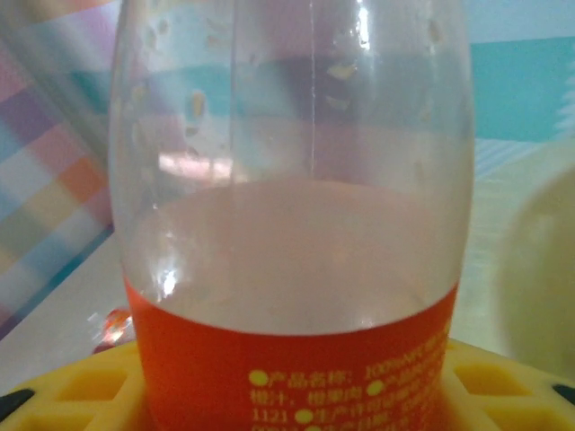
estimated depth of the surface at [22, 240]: 30.0 in
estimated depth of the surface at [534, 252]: 8.6 in
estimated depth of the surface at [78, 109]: 30.2 in
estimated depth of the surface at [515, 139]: 11.9 in
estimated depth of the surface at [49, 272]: 32.3 in
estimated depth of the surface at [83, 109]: 29.6 in
